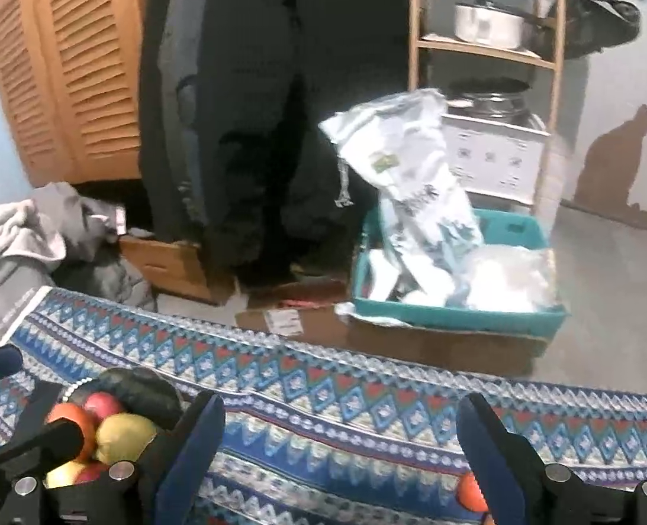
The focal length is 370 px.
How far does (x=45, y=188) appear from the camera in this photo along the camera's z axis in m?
0.80

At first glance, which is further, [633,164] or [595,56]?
[633,164]

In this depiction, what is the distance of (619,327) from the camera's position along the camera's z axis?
85.7 centimetres

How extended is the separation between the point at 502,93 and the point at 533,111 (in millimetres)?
97

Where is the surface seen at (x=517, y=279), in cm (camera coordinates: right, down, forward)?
(31.3, 2.1, 53.2)

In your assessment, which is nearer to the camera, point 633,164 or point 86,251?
point 86,251

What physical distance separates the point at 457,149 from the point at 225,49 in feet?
1.54

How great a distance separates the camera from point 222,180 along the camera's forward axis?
0.59 m

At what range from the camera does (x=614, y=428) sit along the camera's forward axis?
30.2cm

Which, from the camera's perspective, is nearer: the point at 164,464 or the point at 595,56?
the point at 164,464

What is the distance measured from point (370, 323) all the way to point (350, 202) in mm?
196

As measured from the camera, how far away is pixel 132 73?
63.1 cm

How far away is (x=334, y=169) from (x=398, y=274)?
213 mm

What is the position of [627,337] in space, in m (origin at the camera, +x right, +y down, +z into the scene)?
(0.940, 0.202, 0.821)

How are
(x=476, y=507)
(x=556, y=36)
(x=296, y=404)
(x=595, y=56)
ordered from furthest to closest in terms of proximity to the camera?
(x=595, y=56), (x=556, y=36), (x=296, y=404), (x=476, y=507)

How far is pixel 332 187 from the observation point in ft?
2.12

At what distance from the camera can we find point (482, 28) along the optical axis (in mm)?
564

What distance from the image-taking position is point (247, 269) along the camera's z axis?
945 mm

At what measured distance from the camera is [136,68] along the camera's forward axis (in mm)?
621

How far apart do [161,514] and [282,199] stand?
673mm

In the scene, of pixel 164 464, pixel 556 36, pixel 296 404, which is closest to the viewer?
pixel 164 464

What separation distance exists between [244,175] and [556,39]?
0.65 m

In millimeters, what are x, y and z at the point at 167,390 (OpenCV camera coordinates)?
(-192, 150, 395)
